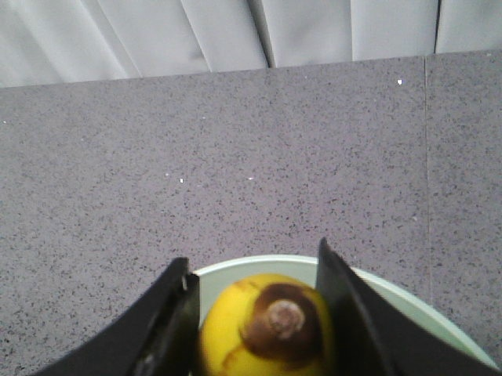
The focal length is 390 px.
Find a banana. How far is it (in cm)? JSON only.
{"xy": [267, 327], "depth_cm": 8.0}
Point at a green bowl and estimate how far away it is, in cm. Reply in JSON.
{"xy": [426, 316], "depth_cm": 15.7}
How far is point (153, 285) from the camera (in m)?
0.094
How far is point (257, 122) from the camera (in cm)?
43.6
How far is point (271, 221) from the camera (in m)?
0.332
